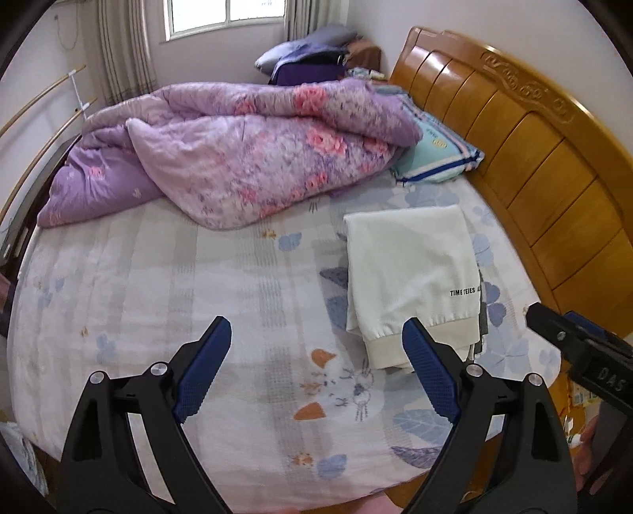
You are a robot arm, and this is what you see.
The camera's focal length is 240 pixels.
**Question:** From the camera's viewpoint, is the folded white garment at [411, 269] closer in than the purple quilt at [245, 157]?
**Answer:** yes

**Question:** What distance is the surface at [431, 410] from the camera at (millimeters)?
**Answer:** Maybe 421 mm.

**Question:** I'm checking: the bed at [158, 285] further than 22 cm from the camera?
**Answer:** yes

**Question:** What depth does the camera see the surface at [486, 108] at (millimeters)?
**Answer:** That's 663 mm.

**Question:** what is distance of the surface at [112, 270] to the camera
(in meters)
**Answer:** About 0.527 m.

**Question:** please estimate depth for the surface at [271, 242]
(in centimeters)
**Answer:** Roughly 63.3 cm.

